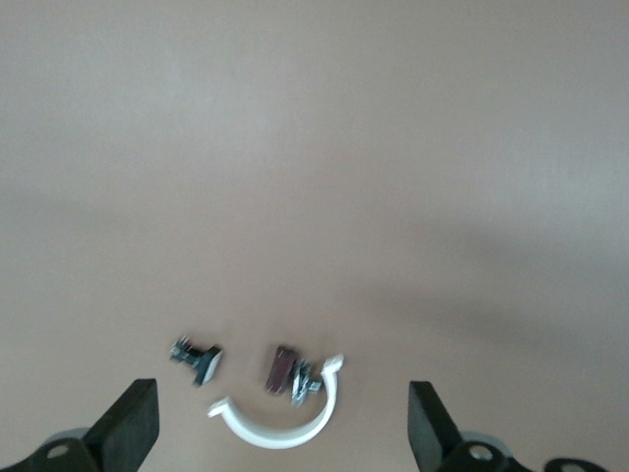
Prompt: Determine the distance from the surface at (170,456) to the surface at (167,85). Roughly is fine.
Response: 527 millimetres.

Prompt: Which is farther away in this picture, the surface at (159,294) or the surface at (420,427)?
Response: The surface at (159,294).

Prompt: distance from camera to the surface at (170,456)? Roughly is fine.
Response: 621 millimetres.

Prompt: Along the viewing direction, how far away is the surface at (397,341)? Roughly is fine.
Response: 573 millimetres.

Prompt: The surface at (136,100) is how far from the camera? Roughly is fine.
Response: 542 millimetres.

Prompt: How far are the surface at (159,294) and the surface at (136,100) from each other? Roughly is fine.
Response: 258 millimetres.

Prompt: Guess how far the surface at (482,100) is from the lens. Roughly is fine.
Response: 519 millimetres.

